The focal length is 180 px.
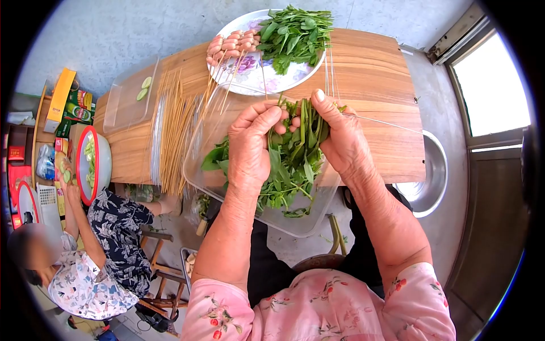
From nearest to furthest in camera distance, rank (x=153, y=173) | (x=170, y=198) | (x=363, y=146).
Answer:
(x=363, y=146)
(x=153, y=173)
(x=170, y=198)

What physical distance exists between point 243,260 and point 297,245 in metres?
0.540

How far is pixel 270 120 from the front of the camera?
217mm

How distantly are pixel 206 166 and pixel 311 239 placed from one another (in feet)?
1.825

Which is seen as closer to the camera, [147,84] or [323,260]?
[323,260]

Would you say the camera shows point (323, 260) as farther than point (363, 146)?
Yes

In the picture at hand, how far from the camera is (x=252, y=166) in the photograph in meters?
0.225

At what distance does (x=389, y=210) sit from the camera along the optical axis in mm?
197

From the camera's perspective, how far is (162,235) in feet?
2.750

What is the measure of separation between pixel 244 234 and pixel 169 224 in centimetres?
83.7

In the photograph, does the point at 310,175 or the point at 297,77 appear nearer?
the point at 310,175

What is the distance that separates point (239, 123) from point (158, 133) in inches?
16.89

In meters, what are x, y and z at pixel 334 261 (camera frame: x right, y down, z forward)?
(0.185, 0.260, 0.421)

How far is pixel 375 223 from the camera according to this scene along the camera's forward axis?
210 millimetres

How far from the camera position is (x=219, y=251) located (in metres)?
0.234

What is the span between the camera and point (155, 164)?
19.73 inches

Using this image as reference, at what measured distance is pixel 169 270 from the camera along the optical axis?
81.7 centimetres

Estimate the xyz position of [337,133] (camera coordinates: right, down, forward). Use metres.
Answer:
(0.083, -0.043, 0.198)

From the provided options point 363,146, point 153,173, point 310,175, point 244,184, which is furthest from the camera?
point 153,173

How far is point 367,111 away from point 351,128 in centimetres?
27.9

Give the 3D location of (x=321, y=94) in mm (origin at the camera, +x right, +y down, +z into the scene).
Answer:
(64, -91, 192)

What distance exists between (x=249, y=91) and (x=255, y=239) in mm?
344

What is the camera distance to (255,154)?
0.727ft
